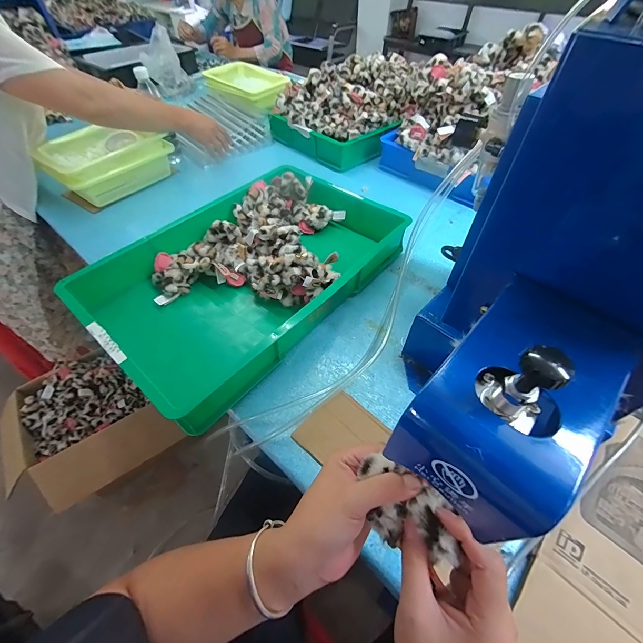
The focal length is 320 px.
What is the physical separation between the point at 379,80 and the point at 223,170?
534 mm

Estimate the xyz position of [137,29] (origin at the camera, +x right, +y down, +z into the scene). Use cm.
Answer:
(-110.2, -175.2, 190.7)

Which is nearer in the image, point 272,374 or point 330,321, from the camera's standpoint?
point 272,374

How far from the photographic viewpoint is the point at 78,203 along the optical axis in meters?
0.86

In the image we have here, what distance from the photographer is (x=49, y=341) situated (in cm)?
102.1

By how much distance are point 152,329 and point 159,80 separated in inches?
50.87

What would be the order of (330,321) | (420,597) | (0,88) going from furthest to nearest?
(0,88)
(330,321)
(420,597)

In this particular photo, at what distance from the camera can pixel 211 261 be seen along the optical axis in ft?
1.98

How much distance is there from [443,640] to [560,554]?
0.784 feet

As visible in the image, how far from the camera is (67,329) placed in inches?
43.42

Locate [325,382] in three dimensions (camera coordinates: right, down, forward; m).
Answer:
(0.006, 0.097, 0.507)

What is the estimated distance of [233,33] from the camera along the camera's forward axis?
5.992ft

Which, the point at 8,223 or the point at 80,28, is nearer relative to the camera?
the point at 8,223

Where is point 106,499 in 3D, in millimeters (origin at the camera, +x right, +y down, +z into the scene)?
(-743, 613, 1099)

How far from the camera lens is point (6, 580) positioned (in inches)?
39.50

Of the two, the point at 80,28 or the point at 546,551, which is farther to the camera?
the point at 80,28

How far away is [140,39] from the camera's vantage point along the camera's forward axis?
6.340 feet

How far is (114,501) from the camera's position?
1.10 m

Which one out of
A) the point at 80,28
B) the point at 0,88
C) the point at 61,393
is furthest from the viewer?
the point at 80,28

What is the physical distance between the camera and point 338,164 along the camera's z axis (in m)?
0.93

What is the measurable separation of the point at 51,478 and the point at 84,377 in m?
0.28

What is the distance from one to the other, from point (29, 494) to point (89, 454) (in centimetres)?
39.2

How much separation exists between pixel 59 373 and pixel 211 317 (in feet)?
2.30
